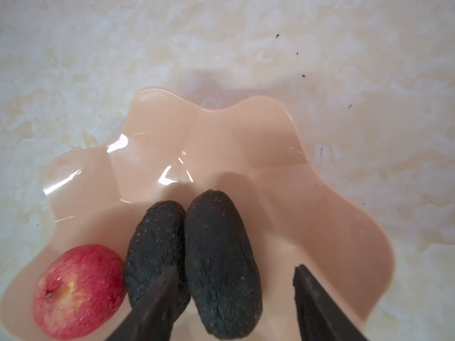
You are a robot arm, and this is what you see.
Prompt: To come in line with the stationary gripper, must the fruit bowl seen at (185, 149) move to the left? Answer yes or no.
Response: no

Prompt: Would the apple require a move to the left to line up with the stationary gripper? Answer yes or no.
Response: no

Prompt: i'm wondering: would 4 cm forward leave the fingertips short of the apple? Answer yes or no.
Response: no

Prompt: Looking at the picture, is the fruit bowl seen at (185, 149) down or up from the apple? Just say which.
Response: up

